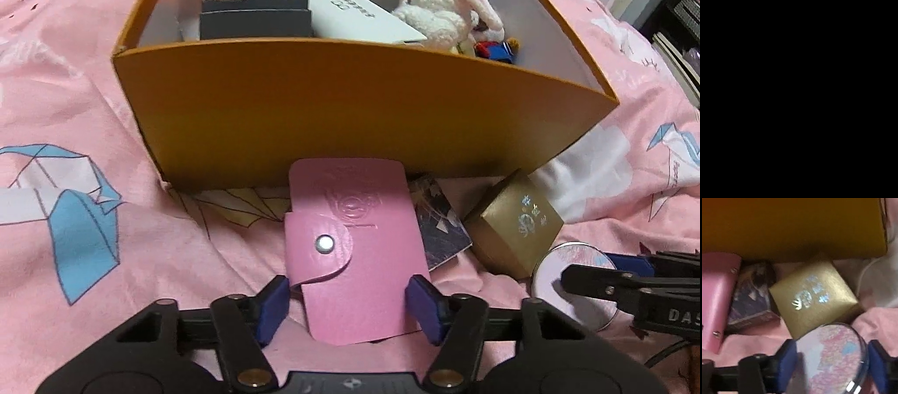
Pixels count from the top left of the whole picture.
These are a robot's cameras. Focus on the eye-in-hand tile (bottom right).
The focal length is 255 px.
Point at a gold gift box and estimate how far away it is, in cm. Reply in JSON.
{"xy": [814, 296], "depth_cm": 19.5}
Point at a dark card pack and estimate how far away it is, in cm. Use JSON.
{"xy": [752, 294], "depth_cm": 23.6}
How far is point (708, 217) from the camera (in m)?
0.194
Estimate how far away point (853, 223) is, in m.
0.192
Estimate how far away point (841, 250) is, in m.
0.228
